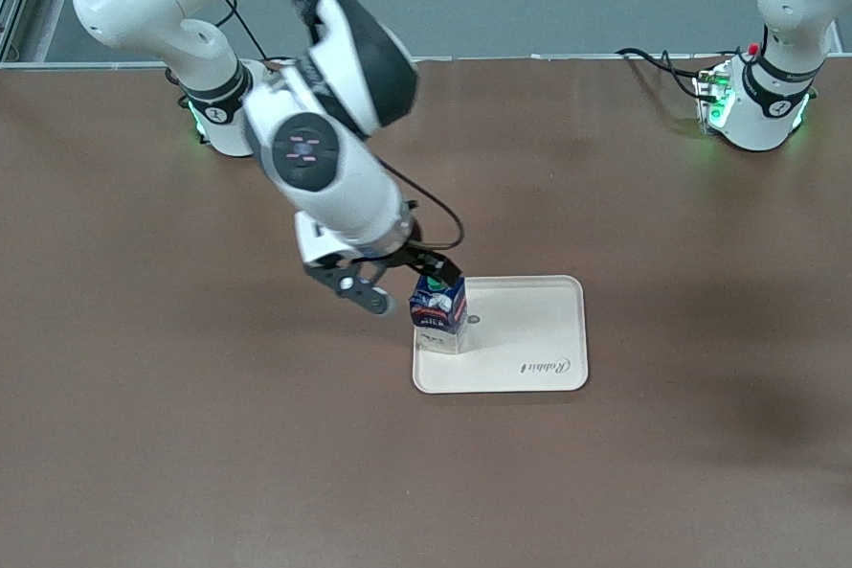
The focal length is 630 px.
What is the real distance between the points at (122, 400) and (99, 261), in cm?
29.6
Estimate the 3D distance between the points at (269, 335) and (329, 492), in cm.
31.3
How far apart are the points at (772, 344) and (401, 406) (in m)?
0.67
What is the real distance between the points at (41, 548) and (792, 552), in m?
1.21
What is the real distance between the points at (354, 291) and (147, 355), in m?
0.64
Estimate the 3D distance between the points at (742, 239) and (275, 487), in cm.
95.4
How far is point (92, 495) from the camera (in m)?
1.05
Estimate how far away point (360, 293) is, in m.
0.71
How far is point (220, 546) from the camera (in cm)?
101.8
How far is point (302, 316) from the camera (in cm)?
115.9
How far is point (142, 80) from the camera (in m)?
1.36
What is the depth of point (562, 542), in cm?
101.1
